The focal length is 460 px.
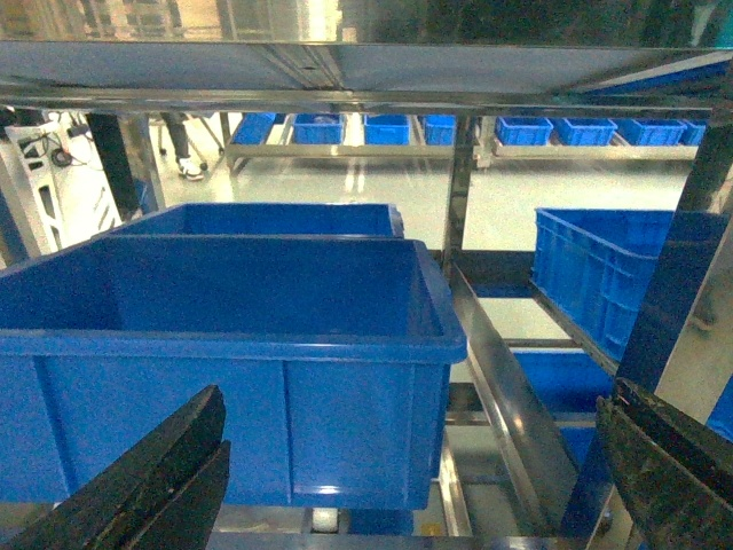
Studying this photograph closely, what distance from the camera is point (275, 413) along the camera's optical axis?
368 millimetres

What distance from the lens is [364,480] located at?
39.5cm

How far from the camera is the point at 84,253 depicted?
62.4 centimetres

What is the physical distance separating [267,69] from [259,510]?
1.217ft

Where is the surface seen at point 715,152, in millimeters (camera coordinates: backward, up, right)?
(-220, 64, 162)

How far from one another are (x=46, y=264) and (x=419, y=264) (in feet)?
1.47

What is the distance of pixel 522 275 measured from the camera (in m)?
1.02

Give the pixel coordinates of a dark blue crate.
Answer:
(230, 345)

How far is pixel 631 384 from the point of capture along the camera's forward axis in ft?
0.30

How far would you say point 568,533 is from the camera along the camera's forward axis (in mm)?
378

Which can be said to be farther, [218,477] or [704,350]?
[704,350]

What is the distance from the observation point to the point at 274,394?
36.0 centimetres

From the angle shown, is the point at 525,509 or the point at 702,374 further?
the point at 525,509

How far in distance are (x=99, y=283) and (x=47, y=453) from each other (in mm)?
320

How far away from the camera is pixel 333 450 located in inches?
15.11

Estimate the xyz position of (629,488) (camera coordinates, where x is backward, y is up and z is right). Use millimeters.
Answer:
(-91, -40, 50)

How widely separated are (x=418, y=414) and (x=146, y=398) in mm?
218

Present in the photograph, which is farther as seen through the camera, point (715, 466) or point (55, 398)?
point (55, 398)

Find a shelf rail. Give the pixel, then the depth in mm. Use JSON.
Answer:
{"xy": [504, 379], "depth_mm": 604}
